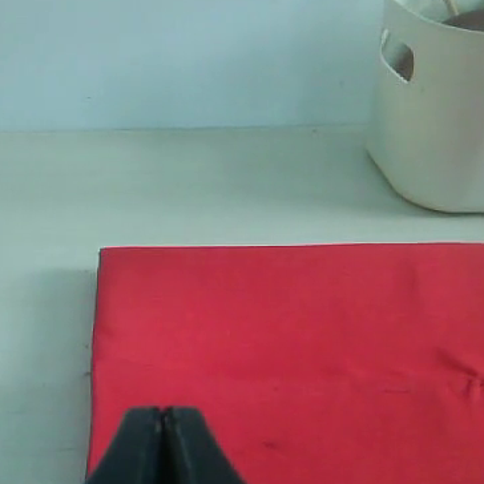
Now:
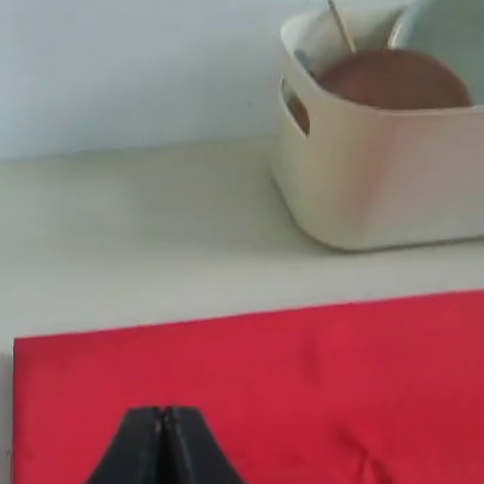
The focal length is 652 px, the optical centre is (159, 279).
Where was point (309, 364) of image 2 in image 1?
[407, 291]
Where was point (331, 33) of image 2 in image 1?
[435, 4]
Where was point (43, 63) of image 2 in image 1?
[145, 28]
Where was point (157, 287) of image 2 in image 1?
[244, 229]
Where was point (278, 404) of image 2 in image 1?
[373, 322]
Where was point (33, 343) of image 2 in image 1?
[121, 253]
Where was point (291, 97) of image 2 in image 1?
[393, 51]
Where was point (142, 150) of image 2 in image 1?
[233, 129]
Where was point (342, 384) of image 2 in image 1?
[445, 311]
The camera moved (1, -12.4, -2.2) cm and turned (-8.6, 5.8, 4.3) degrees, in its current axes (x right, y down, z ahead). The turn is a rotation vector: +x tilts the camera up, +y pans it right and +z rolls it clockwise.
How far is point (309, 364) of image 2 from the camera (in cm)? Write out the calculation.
Same point in image 1: (407, 291)
Lens distortion: small
Corrected for the turn = (407, 291) rotated by (8.6, -5.8, -4.3) degrees = (333, 178)
Disparity in y = 178 − 364 = -186 px
Pixels from centre = 178 − 279 = -101 px
Depth = (focal length × move down − pixels from centre × move ahead) / disparity = (652 × (-12.4) − (-101) × (-2.2)) / (-186) = (-8084.8 − 222.2) / (-186) = -8307 / (-186) = 44.7 cm
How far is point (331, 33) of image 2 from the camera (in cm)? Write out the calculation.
Same point in image 1: (435, 4)
Lens distortion: small
Corrected for the turn = (435, 4) rotated by (8.6, -5.8, -4.3) degrees = (353, -126)
Disparity in y = -126 − 33 = -159 px
Pixels from centre = -126 − 279 = -405 px
Depth = (focal length × move down − pixels from centre × move ahead) / disparity = (652 × (-12.4) − (-405) × (-2.2)) / (-159) = (-8084.8 − 891) / (-159) = -8975.8 / (-159) = 56.5 cm
